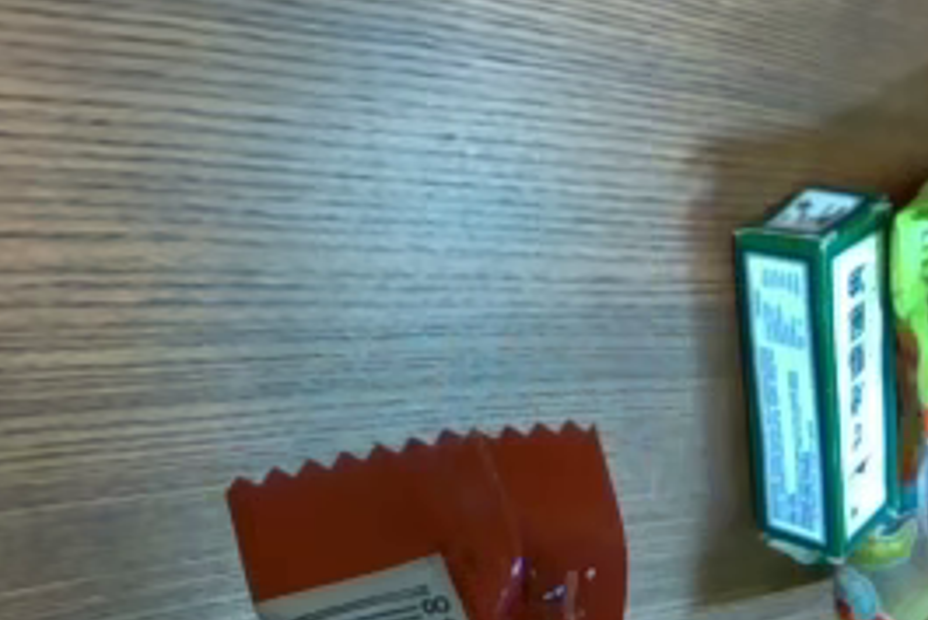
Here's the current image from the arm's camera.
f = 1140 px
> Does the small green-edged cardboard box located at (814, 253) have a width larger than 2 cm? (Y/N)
Y.
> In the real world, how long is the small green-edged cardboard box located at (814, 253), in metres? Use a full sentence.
The longest side of the small green-edged cardboard box located at (814, 253) is approximately 0.100 m.
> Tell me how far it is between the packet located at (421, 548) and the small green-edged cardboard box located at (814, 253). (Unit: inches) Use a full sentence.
The distance from the packet located at (421, 548) to the small green-edged cardboard box located at (814, 253) is 8.2 in.
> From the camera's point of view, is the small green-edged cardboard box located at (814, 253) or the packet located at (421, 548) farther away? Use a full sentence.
Comparing how far the packet located at (421, 548) and the small green-edged cardboard box located at (814, 253) are from the camera, the farther is the small green-edged cardboard box.
